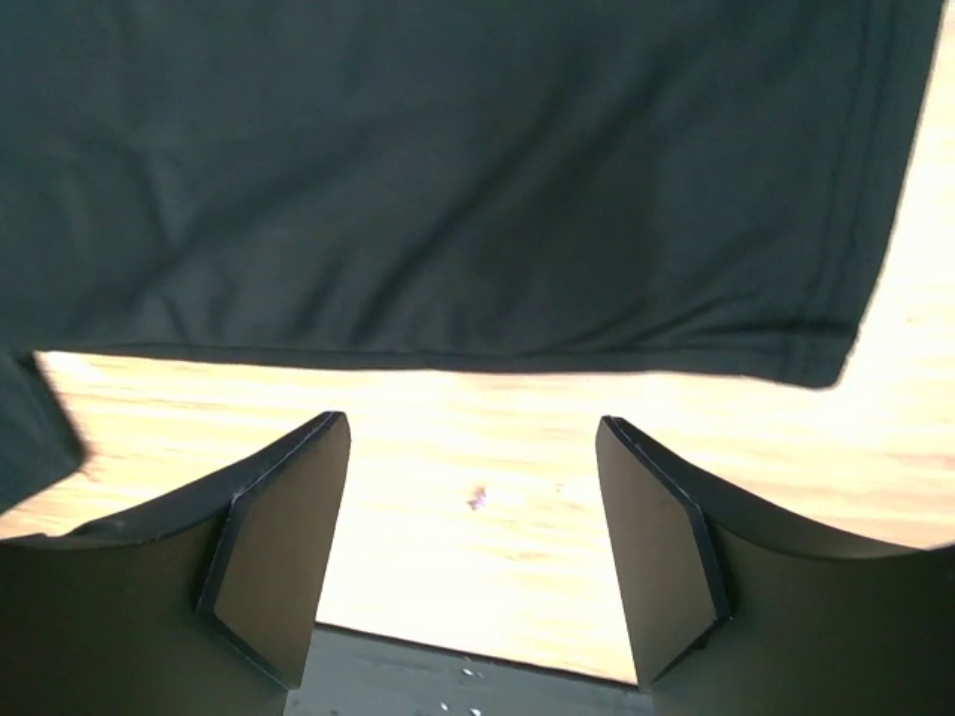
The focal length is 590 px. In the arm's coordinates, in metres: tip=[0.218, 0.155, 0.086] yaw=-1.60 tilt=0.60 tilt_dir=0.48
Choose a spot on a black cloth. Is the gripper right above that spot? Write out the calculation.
Black cloth: pixel (475, 185)
Going straight down, the gripper lands at: (535, 340)
Error right in the image ≈ -0.023 m
Error up in the image ≈ 0.054 m
Image right, in the arm's axes = (cos(yaw), sin(yaw)) = (cos(-1.60), sin(-1.60)) = (-0.029, -1.000)
Image up, in the arm's axes = (-sin(yaw), cos(yaw)) = (1.000, -0.029)
Move = error right · image right + error up · image up = -0.023 · (-0.029, -1.000) + 0.054 · (1.000, -0.029) = (0.055, 0.021) m
New position = tip + move = (0.218, 0.155) + (0.055, 0.021) = (0.273, 0.176) m
Length of the move = √(0.055² + 0.021²) = 0.059 m
Lined up (within 0.02 m)? 0.059 ≥ 0.02, so no
